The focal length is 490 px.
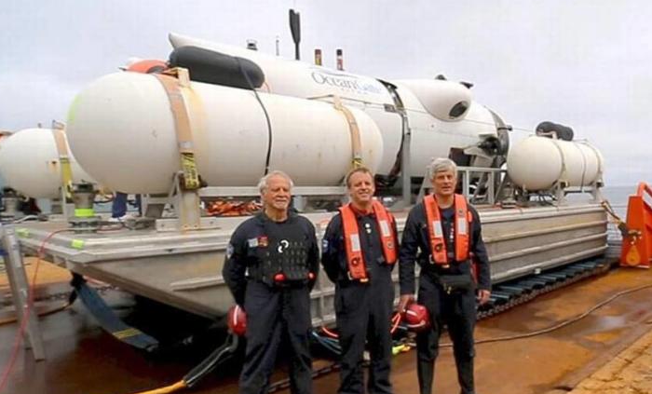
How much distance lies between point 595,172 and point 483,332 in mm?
5497

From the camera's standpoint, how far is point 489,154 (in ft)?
24.5

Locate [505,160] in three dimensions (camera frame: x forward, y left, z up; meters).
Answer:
(7.75, -2.86, 0.58)

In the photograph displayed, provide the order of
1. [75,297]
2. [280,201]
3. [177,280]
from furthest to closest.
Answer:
[75,297] > [177,280] > [280,201]

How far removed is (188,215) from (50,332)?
8.54 ft

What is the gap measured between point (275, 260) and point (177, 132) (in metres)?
1.31

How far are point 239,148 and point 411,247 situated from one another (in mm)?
1535

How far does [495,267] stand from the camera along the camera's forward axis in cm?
579

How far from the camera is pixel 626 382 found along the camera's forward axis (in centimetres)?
309

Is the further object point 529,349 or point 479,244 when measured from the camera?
point 529,349

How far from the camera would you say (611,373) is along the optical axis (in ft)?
10.6

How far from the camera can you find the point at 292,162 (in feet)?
13.5

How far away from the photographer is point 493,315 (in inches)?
208

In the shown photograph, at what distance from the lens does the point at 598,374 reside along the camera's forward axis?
10.6 feet

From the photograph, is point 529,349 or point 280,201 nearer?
point 280,201

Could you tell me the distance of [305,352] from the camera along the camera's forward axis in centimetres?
285

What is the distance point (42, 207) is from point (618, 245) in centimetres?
1103

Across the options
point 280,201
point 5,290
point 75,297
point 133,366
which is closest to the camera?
point 280,201

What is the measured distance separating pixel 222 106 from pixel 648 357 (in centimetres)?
373

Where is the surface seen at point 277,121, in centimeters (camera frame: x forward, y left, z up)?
(398, 38, 59)

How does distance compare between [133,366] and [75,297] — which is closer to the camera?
[133,366]

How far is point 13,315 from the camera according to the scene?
5837 mm

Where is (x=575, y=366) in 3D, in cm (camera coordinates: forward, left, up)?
(362, -192, -130)
